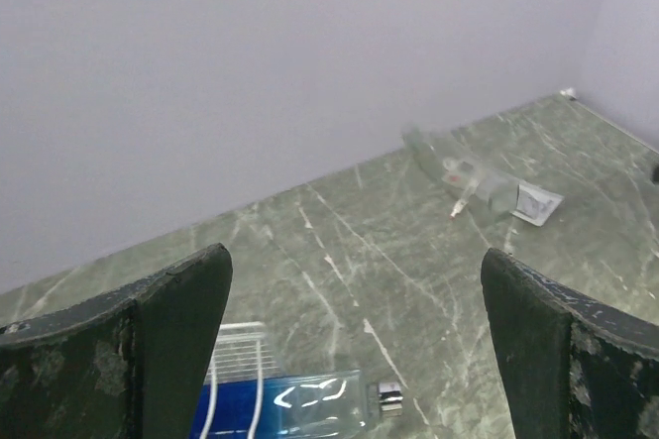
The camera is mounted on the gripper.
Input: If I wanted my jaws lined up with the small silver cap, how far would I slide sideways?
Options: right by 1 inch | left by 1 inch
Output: right by 1 inch
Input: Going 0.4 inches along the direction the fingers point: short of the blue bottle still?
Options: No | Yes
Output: Yes
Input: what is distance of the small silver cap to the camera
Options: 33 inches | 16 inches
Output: 16 inches
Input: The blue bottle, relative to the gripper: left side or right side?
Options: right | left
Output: left
